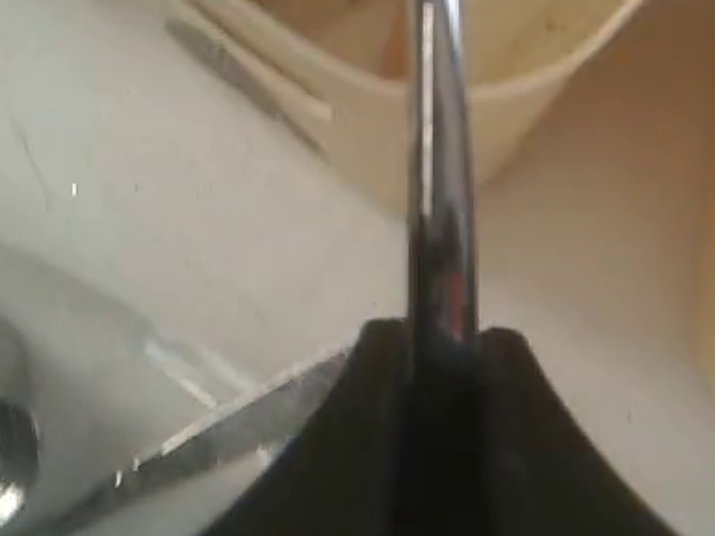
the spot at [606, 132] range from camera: 35.8 cm.
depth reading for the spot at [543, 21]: 36.2 cm.
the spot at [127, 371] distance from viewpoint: 33.4 cm.
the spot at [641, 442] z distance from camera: 32.8 cm.
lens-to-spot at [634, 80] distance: 36.2 cm.
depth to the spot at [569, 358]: 33.6 cm.
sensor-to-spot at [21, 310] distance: 34.2 cm.
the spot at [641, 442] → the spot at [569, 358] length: 3.9 cm.
